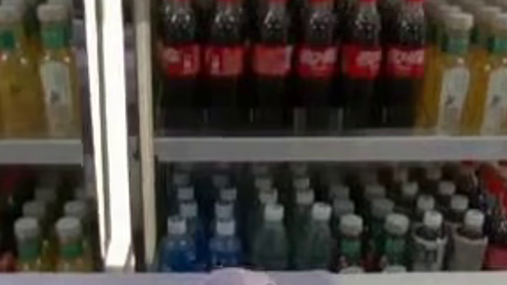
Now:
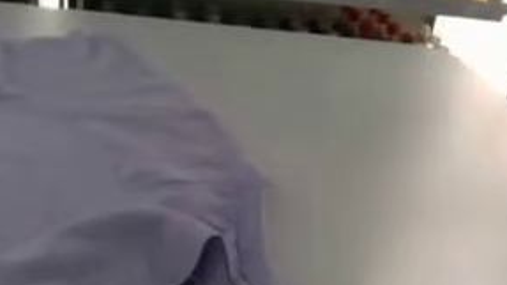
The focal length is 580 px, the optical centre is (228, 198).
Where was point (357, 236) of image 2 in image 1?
out of view
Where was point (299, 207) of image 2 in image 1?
out of view
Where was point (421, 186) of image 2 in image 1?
out of view
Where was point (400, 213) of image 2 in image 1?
out of view
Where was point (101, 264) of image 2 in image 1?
out of view
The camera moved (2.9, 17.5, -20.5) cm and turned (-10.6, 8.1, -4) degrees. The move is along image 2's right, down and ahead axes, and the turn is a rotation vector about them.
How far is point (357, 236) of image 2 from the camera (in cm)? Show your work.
In image 1: out of view, so can't triangulate
Estimated depth: about 35.6 cm
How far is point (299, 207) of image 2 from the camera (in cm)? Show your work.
In image 1: out of view, so can't triangulate
Estimated depth: about 37.2 cm
